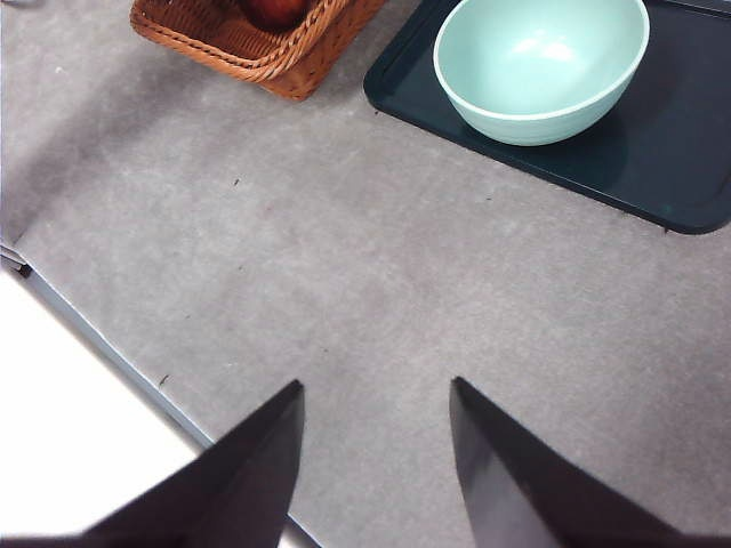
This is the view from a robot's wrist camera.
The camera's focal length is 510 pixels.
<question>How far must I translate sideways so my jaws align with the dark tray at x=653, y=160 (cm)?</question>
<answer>right: 16.7 cm</answer>
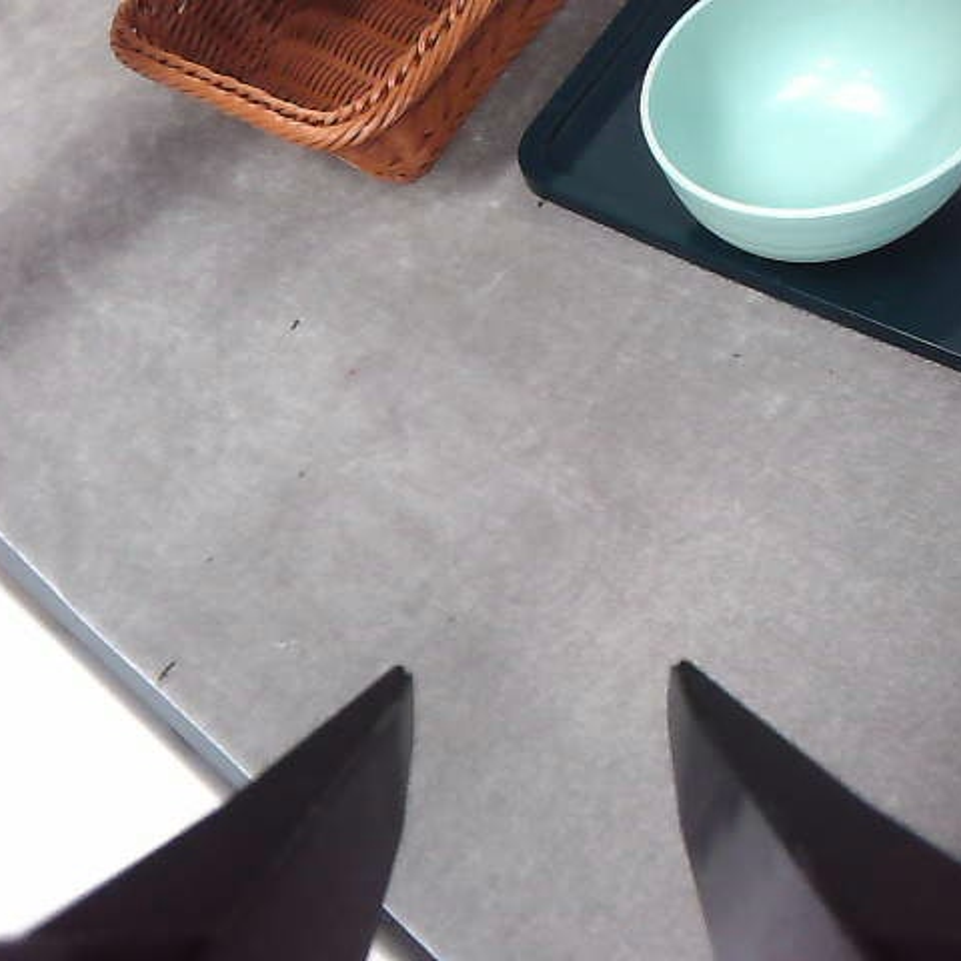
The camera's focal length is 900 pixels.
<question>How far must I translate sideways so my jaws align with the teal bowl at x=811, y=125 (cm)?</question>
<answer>right: 11.0 cm</answer>
